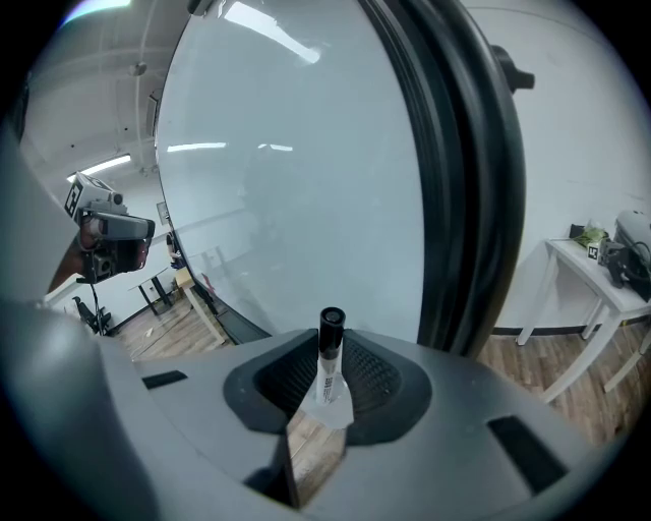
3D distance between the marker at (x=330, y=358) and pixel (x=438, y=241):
10.8 cm
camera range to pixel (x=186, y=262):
77.4 cm
